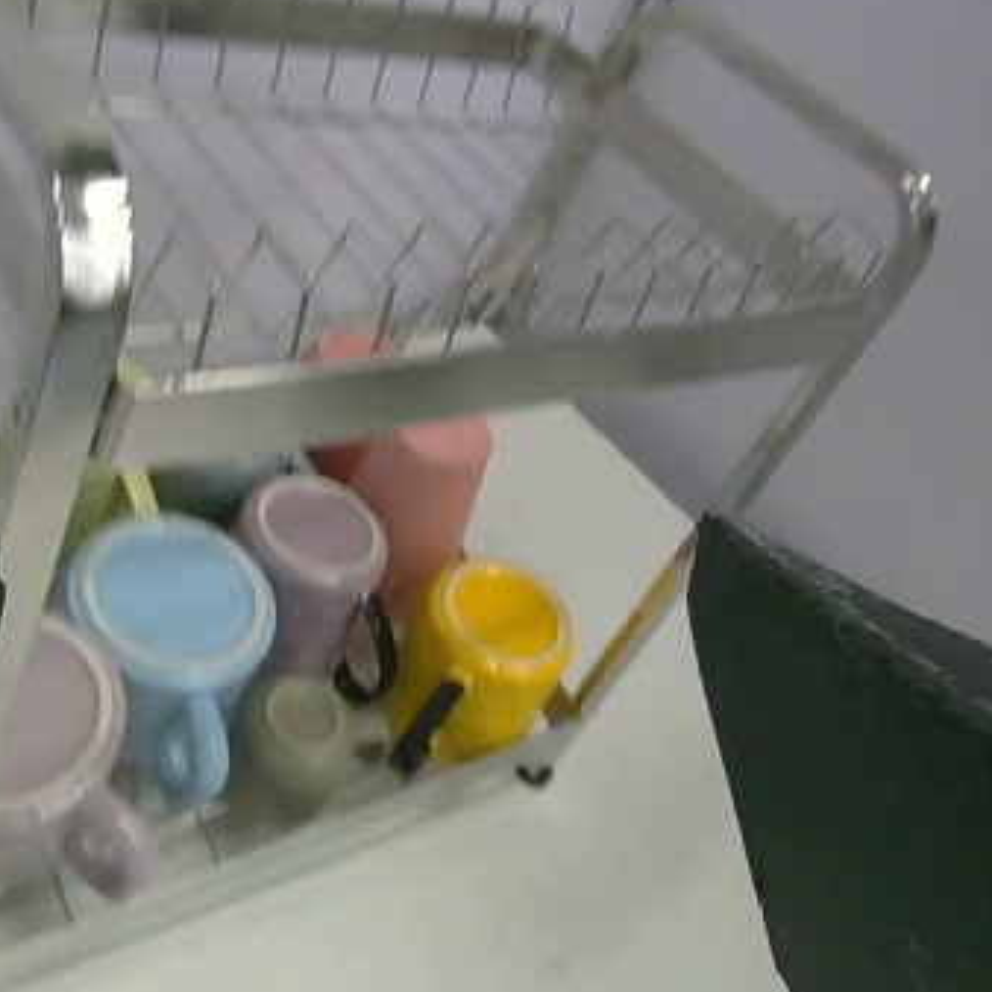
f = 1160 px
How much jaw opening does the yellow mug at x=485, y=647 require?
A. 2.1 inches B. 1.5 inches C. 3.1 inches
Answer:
C
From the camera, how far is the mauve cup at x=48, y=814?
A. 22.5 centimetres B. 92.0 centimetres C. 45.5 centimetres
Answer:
C
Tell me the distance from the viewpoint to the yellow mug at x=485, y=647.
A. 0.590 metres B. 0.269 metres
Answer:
A
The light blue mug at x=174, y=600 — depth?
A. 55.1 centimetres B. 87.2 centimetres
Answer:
A
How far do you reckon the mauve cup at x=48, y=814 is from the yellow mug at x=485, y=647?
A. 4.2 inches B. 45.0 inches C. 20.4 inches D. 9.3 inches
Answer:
D
